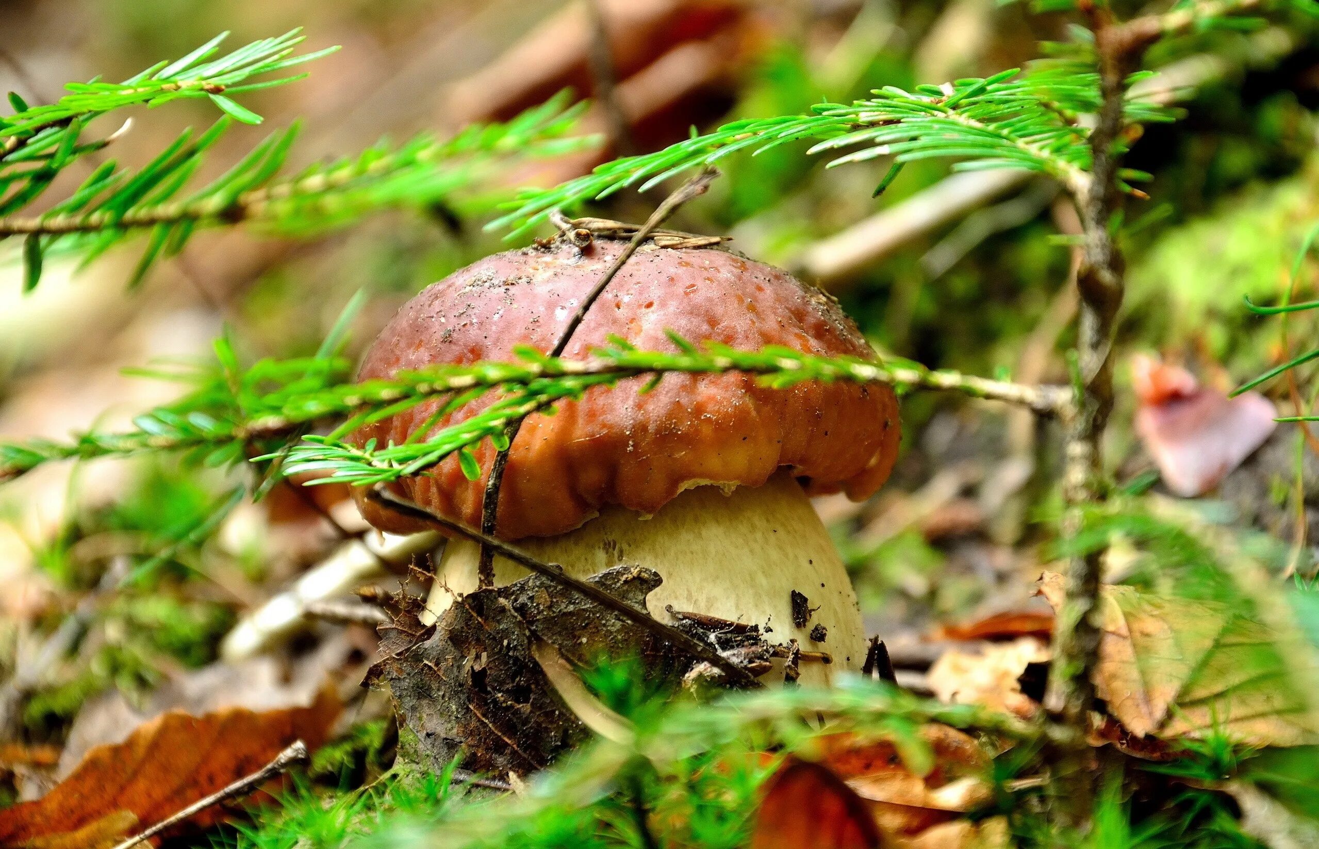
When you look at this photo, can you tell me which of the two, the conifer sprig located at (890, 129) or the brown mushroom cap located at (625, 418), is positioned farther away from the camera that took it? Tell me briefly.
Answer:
Probably the brown mushroom cap.
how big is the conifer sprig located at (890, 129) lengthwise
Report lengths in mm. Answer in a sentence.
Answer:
It measures roughly 106 millimeters.
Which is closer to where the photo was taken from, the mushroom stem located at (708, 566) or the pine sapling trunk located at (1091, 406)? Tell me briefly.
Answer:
Closer: the pine sapling trunk
